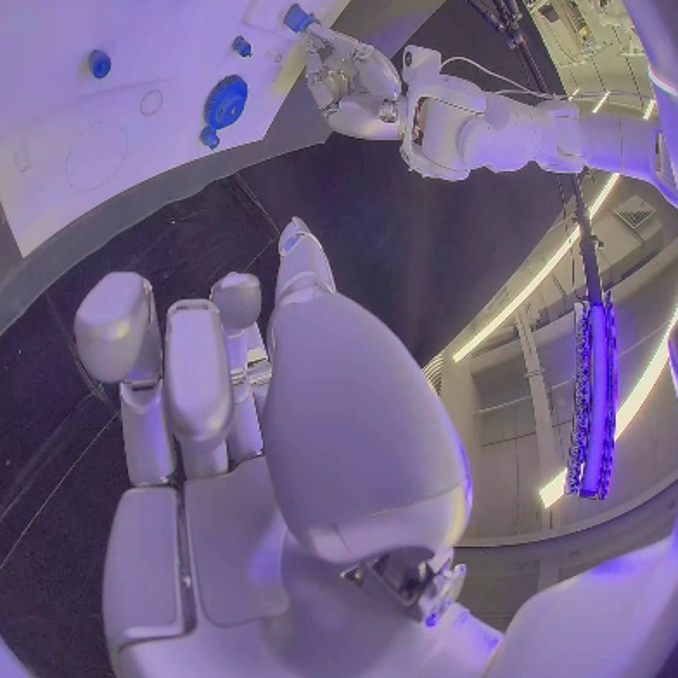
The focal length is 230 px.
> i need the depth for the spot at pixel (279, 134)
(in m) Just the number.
0.398
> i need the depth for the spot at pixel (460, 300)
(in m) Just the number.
1.191
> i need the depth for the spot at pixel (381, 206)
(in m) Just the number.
0.974
